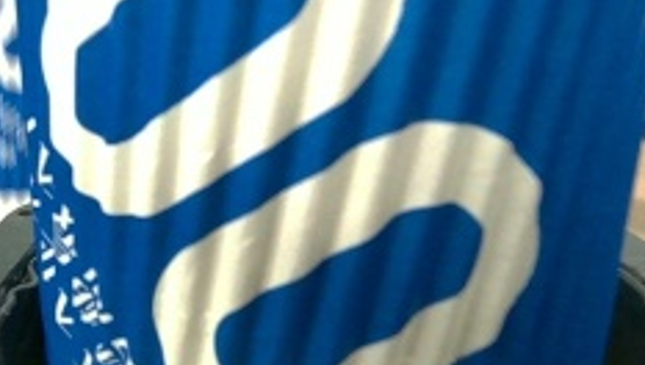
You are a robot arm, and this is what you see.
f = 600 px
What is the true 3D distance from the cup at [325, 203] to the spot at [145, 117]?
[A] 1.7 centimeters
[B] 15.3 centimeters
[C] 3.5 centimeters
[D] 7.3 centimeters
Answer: [A] 1.7 centimeters
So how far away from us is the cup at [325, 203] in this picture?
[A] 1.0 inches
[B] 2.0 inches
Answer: [B] 2.0 inches
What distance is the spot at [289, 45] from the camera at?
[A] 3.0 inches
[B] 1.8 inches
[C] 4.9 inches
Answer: [B] 1.8 inches
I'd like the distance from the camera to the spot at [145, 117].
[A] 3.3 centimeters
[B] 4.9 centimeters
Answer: [B] 4.9 centimeters
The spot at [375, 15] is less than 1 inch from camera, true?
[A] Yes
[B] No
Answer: [B] No
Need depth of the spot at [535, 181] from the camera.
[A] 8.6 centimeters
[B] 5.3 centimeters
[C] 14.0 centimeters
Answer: [B] 5.3 centimeters
